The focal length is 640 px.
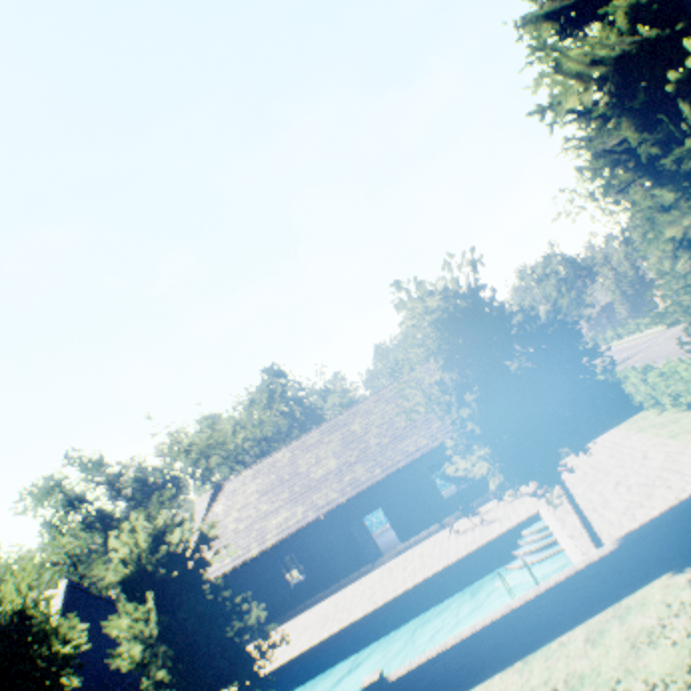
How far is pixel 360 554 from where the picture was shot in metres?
32.9

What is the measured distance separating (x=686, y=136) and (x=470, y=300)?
6.69 meters

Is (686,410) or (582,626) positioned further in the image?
(686,410)

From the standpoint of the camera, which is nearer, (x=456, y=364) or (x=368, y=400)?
(x=456, y=364)

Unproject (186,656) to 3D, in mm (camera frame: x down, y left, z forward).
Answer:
(6452, 3176, 13598)

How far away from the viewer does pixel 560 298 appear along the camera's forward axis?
13630 millimetres

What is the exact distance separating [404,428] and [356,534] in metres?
6.22

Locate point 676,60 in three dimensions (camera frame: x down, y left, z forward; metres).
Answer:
(-3.83, -4.48, 8.20)

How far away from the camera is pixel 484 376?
43.1 feet

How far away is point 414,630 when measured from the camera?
2257 cm

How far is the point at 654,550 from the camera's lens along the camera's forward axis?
12.0m

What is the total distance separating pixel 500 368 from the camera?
1348cm

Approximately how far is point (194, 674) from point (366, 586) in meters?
15.1

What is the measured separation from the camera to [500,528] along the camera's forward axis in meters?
23.1

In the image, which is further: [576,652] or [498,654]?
[498,654]

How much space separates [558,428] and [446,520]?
19598 mm

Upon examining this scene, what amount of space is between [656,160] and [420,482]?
85.9ft

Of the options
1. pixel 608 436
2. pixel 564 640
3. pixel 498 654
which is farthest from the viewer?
pixel 608 436

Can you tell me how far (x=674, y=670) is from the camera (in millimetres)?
8500

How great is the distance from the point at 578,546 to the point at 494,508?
11.5 m

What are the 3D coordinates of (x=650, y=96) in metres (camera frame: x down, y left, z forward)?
(-3.40, -4.20, 8.37)

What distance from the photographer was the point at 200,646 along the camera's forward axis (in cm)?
1360

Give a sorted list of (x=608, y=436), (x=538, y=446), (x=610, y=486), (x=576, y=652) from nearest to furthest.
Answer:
(x=576, y=652)
(x=538, y=446)
(x=610, y=486)
(x=608, y=436)
